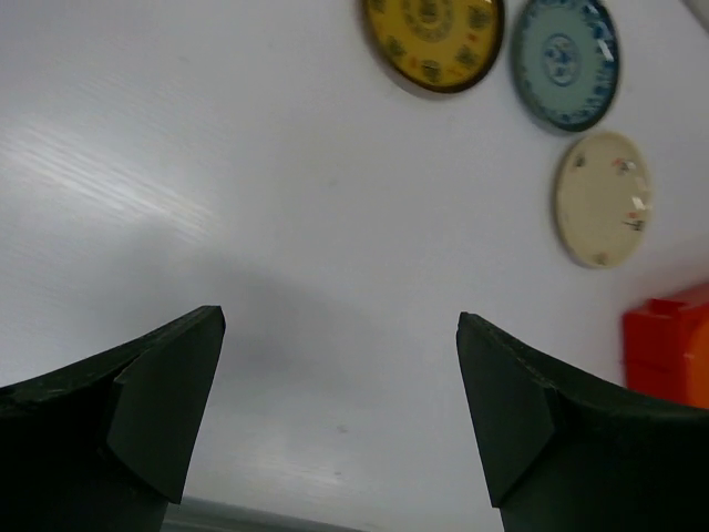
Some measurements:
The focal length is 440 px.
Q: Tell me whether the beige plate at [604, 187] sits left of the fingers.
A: Nope.
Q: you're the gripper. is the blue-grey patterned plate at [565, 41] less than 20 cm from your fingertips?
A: Nope.
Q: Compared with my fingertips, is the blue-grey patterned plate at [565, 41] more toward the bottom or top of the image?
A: Top.
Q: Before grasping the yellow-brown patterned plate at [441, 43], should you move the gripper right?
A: Yep.
